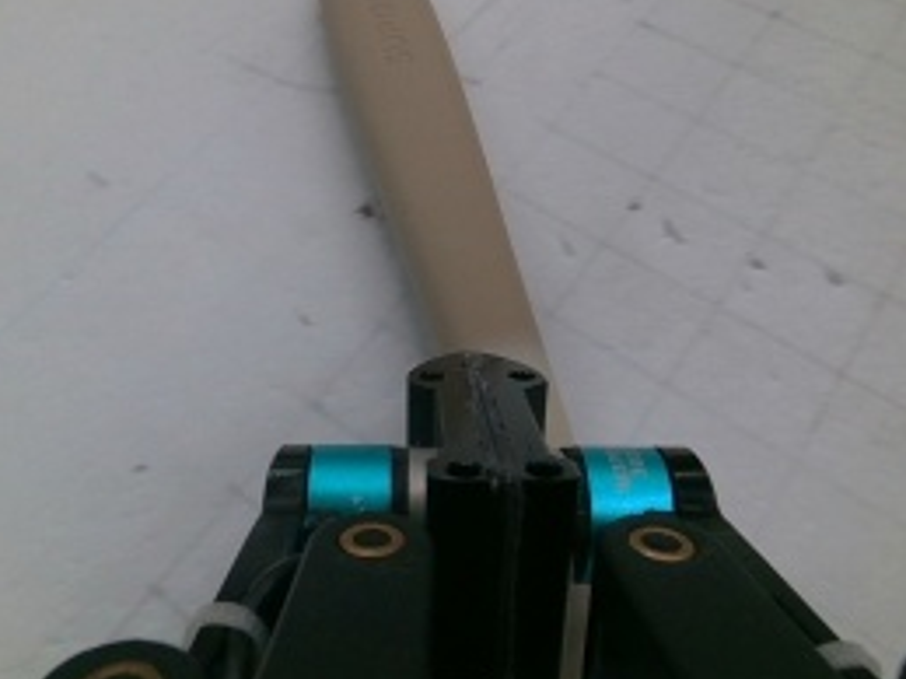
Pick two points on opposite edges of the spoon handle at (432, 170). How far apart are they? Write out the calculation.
Actual span ~ 2.2 cm
Edges: (372, 190), (482, 154)
Span in the image = sqrt((482 - 372)**2 + (190 - 154)**2) = 116 px
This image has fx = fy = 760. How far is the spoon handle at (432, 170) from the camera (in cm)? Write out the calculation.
Depth = focal length * actual span / span in the image = 760 * 2.2 / 116 = 14.4 cm
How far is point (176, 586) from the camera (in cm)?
12.0
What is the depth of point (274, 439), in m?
0.130
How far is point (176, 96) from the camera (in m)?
0.168
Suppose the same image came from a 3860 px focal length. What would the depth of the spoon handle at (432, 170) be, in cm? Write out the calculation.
Depth = focal length * actual span / span in the image = 3860 * 2.2 / 116 = 73.2 cm
